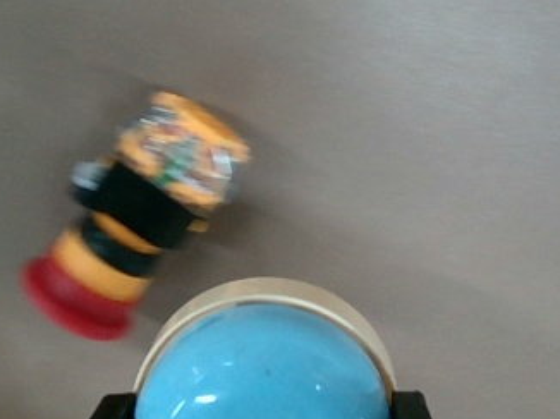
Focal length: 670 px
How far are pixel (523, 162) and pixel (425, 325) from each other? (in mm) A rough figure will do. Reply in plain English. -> 68mm or so.
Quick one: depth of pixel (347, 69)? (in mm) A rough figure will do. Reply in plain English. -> It's roughly 215mm from the lens.
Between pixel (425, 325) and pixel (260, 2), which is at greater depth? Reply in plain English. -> Pixel (425, 325) is deeper.
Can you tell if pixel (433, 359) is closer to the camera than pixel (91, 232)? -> No
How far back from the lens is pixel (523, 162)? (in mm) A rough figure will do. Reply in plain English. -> Approximately 224mm.
